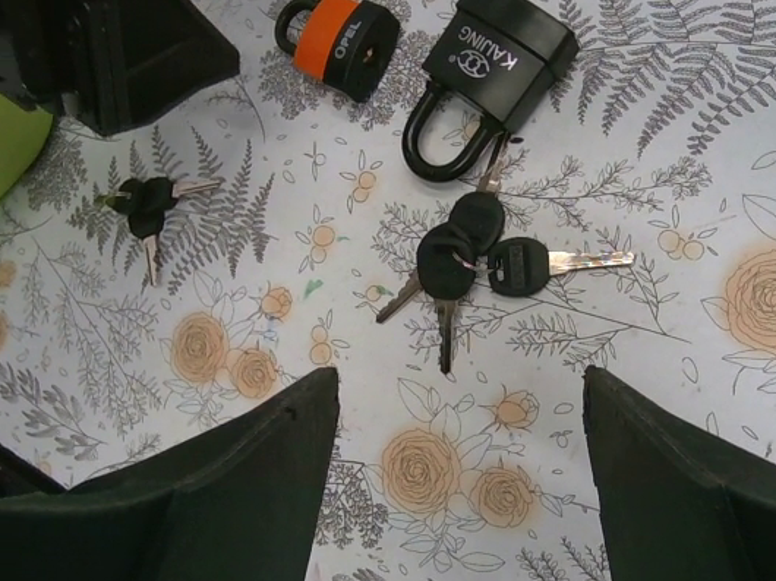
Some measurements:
The black-headed key @ [520, 264] and the orange-bodied padlock @ [349, 38]: which one is closer to the gripper's fingertips?
A) the black-headed key B) the orange-bodied padlock
A
To end up at the orange-bodied padlock @ [349, 38], should the black padlock @ [501, 51] be nudged left or right?
A) left B) right
A
If the black-headed key @ [520, 264] were slid to the black padlock @ [501, 51], which way would it move in the image, down or up?
A) up B) down
A
